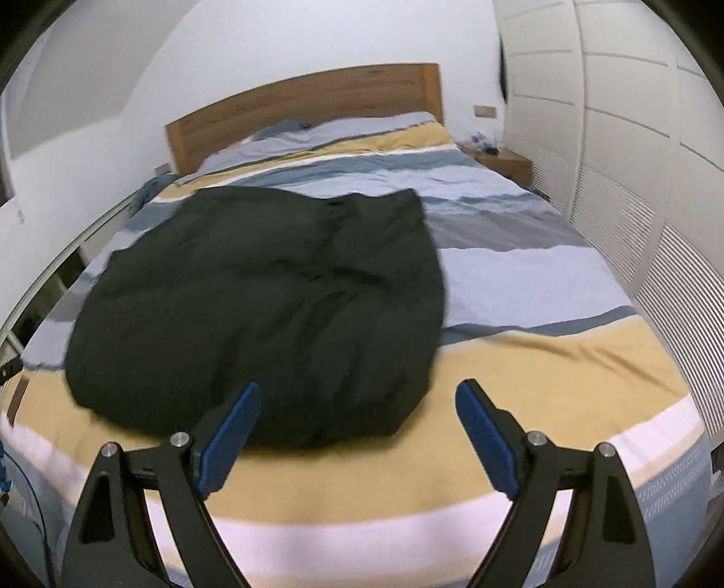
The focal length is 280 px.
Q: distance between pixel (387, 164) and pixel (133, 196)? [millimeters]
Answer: 1889 millimeters.
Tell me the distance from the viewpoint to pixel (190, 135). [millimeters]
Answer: 1384 millimeters.
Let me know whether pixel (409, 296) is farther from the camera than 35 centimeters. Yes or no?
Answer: No.
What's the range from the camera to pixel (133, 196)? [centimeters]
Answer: 144.5 centimeters.
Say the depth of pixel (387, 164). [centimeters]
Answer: 93.7 centimeters.
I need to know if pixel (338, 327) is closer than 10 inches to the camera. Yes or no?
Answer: Yes.
